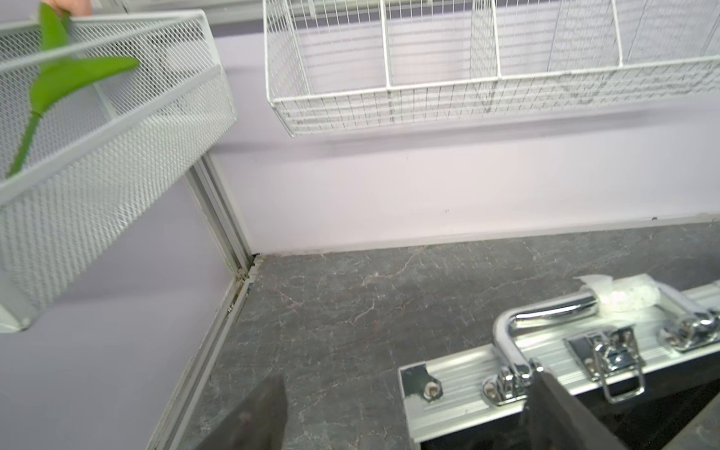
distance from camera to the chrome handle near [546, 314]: 6.6 inches
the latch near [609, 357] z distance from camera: 5.9 inches
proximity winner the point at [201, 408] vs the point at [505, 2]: the point at [505, 2]
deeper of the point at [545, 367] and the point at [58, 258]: the point at [58, 258]
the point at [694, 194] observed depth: 20.1 inches
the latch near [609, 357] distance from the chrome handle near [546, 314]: 1.3 inches
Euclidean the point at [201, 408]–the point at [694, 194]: 33.1 inches
